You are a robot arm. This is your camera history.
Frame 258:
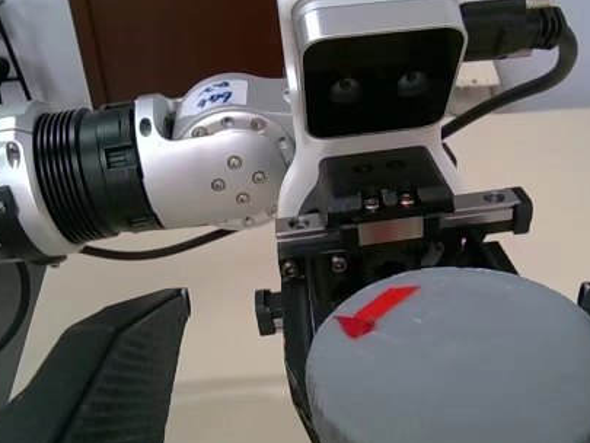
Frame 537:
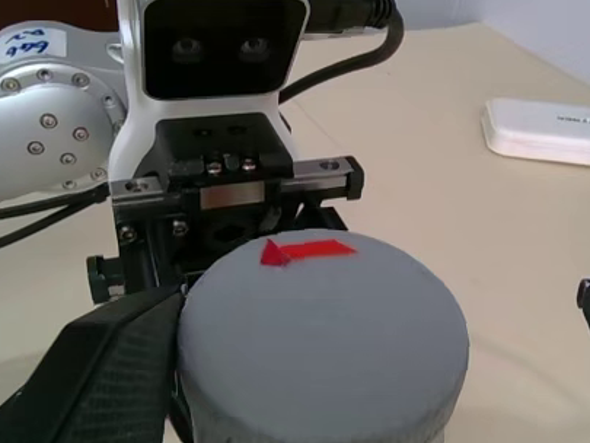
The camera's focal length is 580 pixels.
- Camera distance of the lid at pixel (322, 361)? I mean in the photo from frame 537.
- approximately 89 millimetres
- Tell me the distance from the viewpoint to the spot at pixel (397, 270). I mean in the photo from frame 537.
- approximately 106 millimetres
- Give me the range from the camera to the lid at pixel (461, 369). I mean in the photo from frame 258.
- approximately 77 millimetres
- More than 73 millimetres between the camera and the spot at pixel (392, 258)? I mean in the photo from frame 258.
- yes
